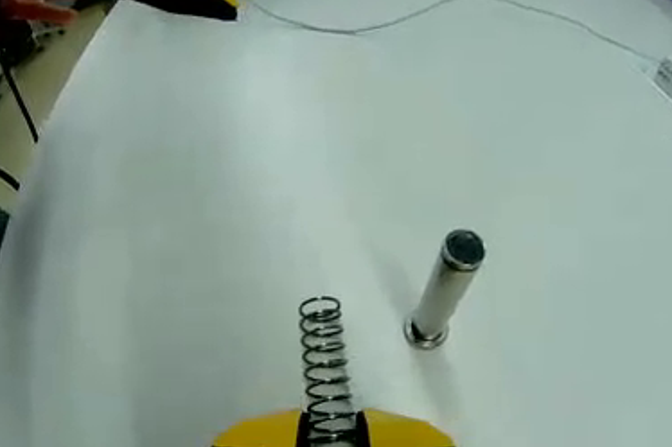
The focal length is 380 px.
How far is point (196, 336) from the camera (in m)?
0.14
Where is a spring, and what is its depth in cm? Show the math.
Pixel: (326, 377)
Edges: (303, 372), (346, 367)
Size in the image = √((346 − 303)² + (372 − 367)²) = 43 px
Real size ≈ 1.5 cm
Distance from the camera = focal length × real size / size in the image = 380 × 1.5 / 43 = 13.3 cm
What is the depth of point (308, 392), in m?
0.12
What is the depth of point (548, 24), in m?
0.33
